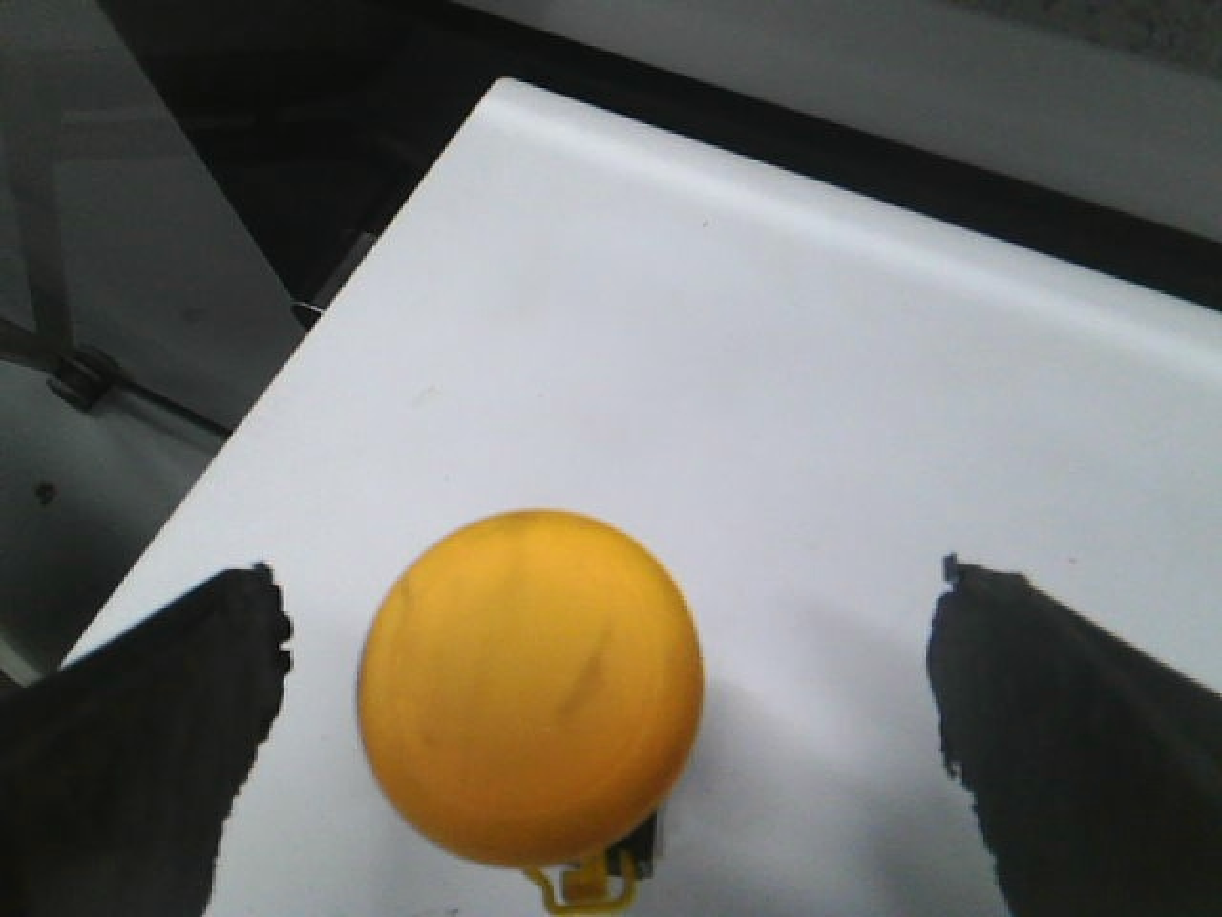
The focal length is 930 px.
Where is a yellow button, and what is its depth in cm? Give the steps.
Position in the image: (531, 679)
Edges: (530, 511), (530, 864)
Apparent size = 864 - 511 = 353 px
True size: about 3.7 cm
Depth = focal length * true size / apparent size = 930 * 3.7 / 353 = 9.7 cm
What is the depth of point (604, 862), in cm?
12.7
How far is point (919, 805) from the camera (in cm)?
16.1
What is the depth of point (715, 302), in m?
0.210
